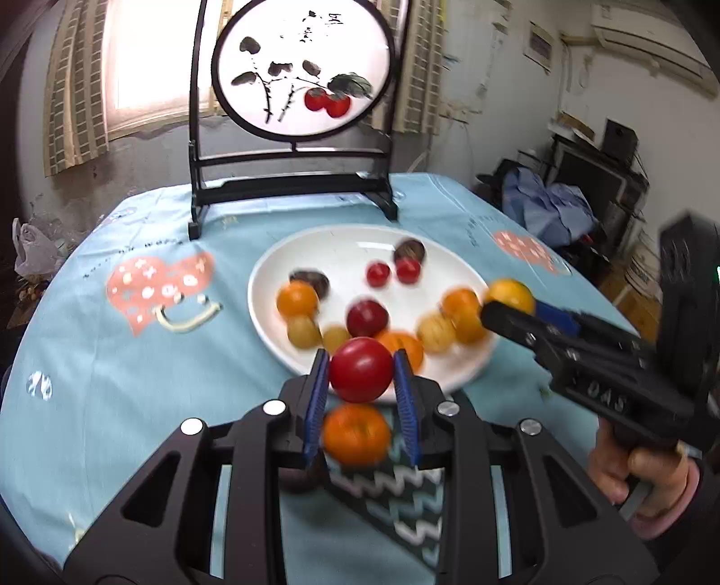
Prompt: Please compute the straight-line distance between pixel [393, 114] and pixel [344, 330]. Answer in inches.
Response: 16.1 inches

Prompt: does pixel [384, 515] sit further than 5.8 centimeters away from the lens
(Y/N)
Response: Y

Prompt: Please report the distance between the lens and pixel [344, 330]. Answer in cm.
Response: 22.9 centimeters

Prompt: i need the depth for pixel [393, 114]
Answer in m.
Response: 0.431 meters

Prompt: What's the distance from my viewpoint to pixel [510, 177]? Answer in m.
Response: 1.026 meters

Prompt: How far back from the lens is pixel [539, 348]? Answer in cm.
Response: 11.8 centimeters

